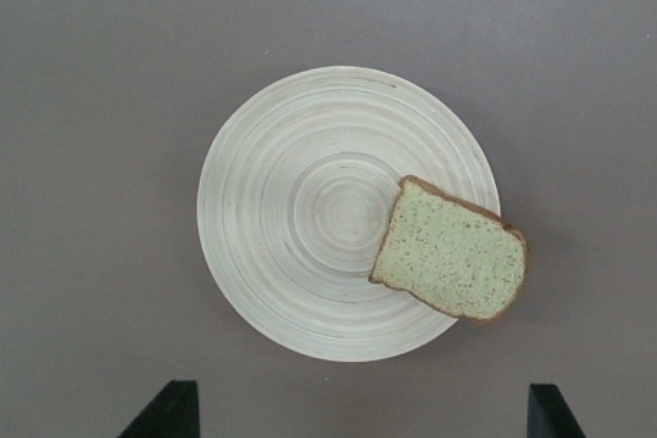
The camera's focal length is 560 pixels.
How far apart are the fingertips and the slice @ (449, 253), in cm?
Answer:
About 37.4 cm
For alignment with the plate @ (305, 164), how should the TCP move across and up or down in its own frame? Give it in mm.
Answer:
Left: 86 mm, up: 47 mm
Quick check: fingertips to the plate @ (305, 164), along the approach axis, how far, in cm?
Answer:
About 40.1 cm
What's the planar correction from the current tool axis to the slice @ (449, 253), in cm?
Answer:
Right: 5.6 cm, down: 3.6 cm
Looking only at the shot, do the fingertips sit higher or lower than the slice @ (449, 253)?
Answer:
Lower
